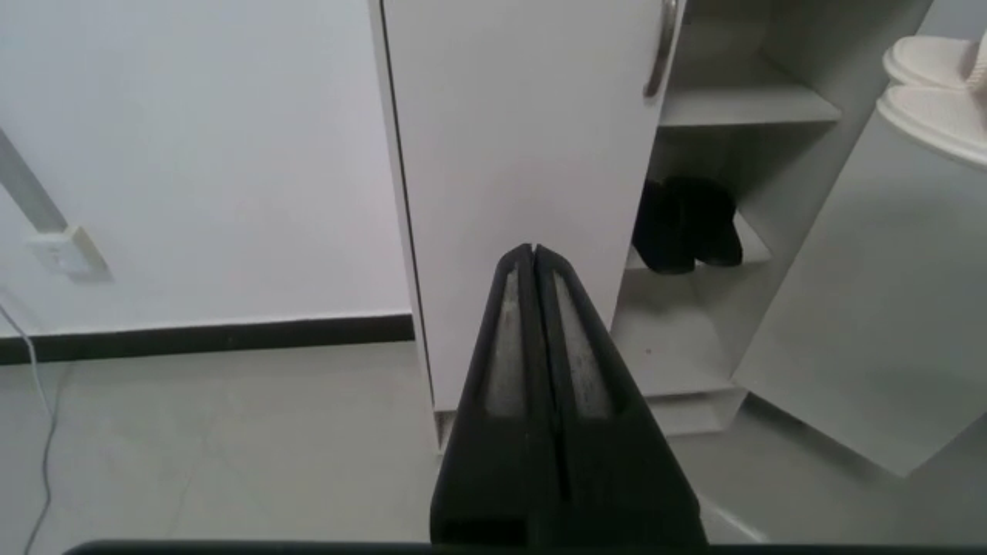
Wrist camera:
Q: Can you estimate how wide the wall socket actually is? Write numbers in words.
A: Eight centimetres
Q: Depth estimate for the wall socket, please. Write numbers in words.
A: Seventy centimetres
